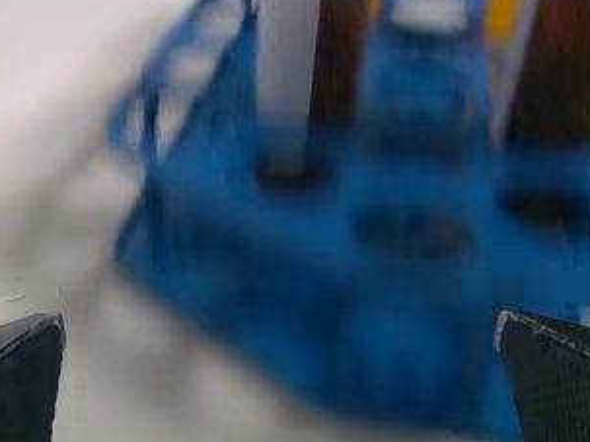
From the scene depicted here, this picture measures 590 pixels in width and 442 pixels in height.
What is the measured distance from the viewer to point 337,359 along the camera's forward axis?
186mm

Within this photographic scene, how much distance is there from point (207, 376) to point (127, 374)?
0.066 feet

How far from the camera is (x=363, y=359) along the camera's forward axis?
185 mm

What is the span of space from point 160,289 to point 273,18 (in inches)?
3.01

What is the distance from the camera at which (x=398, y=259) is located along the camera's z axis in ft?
0.543

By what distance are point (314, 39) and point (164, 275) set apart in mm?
73

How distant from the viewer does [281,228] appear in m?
0.170

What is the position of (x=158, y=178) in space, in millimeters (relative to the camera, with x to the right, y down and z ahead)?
(-33, -10, 184)

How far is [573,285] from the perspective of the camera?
0.165 m

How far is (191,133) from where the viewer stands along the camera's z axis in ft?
0.673

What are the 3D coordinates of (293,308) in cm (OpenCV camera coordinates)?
(-0.1, 2.2, 19.3)

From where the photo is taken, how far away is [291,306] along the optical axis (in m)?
0.194

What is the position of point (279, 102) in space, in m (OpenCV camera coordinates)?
(-0.005, -0.031, 0.209)

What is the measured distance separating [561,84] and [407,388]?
8.5 centimetres

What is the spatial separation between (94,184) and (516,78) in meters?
0.135

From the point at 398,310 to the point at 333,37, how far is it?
0.072 meters

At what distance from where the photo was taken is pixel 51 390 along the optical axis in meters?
0.093

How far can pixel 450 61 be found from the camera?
259 millimetres
